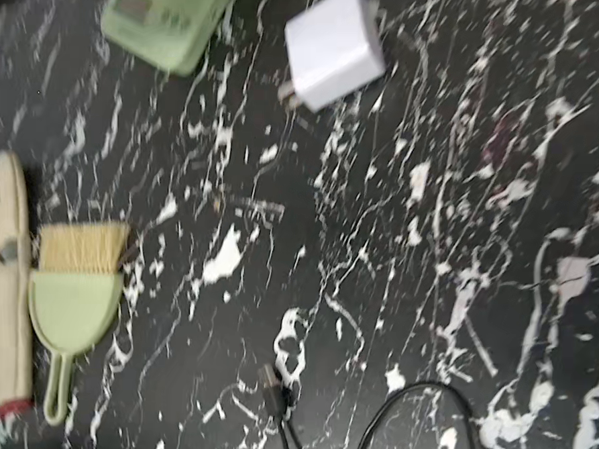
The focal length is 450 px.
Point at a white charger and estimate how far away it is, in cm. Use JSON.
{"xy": [333, 43], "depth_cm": 26.9}
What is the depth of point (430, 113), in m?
0.262
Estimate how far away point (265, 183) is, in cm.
31.6
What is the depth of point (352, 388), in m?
0.258
